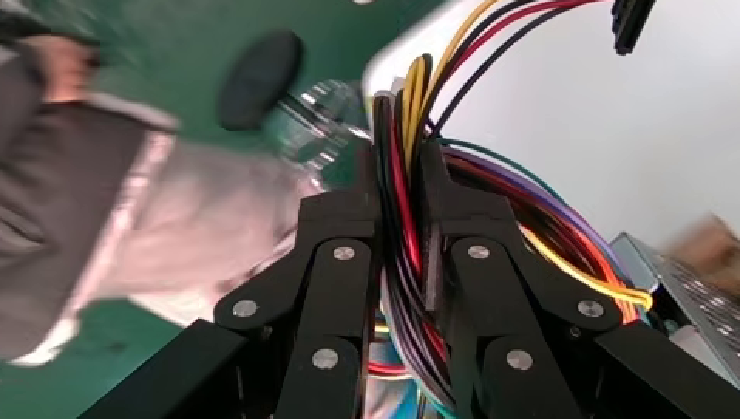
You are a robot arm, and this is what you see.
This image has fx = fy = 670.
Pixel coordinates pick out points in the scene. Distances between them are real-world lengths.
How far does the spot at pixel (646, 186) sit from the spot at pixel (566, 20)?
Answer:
10.6 in
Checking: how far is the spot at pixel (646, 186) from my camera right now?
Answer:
26.5 in
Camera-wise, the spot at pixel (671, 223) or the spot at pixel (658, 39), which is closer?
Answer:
The spot at pixel (671, 223)
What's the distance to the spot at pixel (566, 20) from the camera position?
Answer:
32.8 in
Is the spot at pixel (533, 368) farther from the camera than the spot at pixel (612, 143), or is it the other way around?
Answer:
The spot at pixel (612, 143)
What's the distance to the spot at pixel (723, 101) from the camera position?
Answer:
26.0 in
